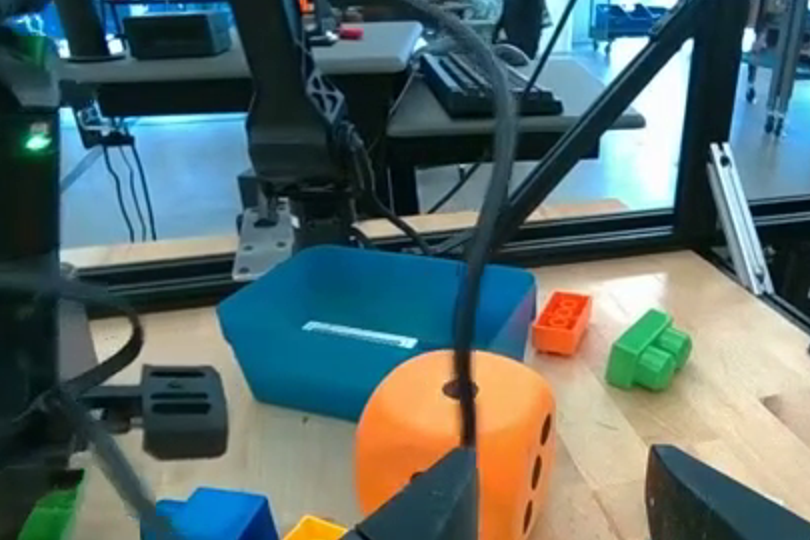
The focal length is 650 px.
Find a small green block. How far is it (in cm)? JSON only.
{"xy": [649, 355], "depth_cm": 43.3}
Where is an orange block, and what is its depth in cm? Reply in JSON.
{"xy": [409, 425], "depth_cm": 28.3}
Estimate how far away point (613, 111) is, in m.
0.575
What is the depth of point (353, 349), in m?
0.379
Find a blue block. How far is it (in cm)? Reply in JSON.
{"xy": [223, 521], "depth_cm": 30.0}
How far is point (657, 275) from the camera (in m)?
0.611
